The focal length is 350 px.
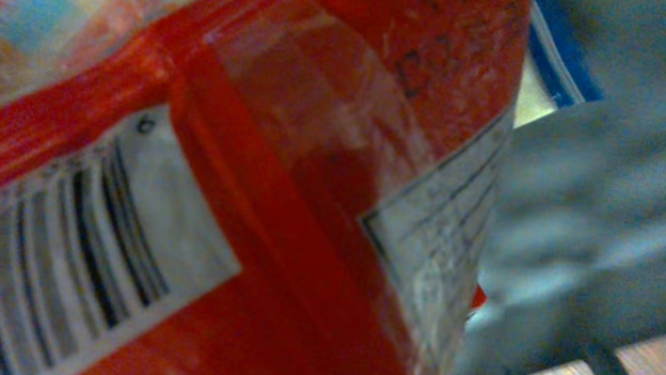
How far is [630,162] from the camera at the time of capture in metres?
0.108

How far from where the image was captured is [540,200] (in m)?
0.119

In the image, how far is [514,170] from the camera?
116 mm

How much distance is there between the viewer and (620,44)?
3.68 inches

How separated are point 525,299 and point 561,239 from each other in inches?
1.27

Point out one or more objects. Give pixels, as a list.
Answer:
- red packet (312, 211)

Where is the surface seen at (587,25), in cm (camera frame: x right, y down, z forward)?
(6.9, -4.4, 9.3)

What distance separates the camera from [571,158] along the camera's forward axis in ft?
0.363

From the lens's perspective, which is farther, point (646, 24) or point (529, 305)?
point (529, 305)

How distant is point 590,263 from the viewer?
0.128 meters

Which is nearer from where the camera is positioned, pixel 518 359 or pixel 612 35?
pixel 612 35

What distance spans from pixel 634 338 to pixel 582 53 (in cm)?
10.4

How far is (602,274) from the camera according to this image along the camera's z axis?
13.0 centimetres

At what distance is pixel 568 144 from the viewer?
109 mm

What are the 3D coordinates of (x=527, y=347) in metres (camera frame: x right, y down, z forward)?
(0.082, 0.067, 0.143)

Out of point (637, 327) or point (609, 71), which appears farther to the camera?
point (637, 327)

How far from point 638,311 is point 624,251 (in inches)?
0.93
